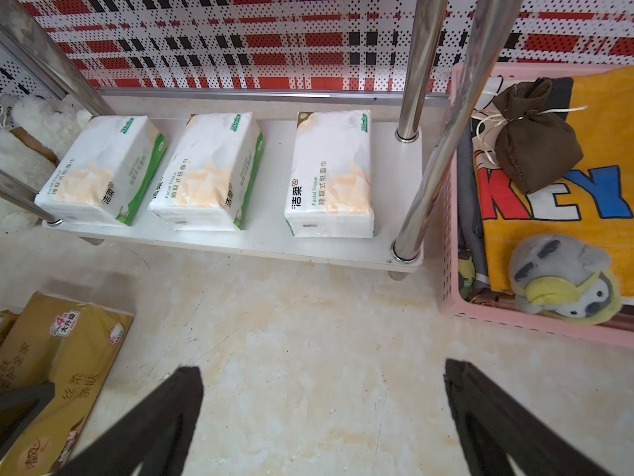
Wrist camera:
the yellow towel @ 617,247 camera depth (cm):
25
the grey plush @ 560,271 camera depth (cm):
21
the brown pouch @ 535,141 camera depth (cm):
28
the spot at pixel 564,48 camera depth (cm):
40
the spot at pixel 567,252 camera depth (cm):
21
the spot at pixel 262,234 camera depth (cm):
32
